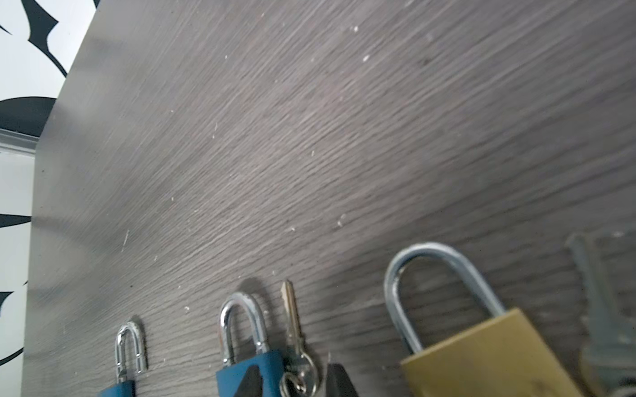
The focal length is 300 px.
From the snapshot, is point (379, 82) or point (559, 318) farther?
point (379, 82)

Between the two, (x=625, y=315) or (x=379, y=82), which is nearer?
(x=625, y=315)

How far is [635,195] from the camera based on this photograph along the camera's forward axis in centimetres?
7.3

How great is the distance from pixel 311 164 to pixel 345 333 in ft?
0.213

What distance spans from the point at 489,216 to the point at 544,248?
0.046 ft

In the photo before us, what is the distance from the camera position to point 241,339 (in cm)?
14.3

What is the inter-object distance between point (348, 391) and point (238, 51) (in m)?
0.170

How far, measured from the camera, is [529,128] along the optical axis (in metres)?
0.087

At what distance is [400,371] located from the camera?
0.097 metres

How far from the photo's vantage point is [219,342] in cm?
14.8

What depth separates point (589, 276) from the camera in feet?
0.245

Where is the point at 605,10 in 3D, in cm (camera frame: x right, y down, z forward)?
(7.0, -4.3, 8.1)

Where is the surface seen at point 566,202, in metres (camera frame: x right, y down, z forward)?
(0.061, 0.001, 0.080)

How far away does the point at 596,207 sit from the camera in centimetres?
7.6

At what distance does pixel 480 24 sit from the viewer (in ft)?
0.321

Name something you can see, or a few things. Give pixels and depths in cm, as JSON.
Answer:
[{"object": "brass key", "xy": [291, 322], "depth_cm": 12.4}]

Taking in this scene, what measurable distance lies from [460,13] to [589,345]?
0.093m

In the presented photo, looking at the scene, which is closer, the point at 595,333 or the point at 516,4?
the point at 595,333
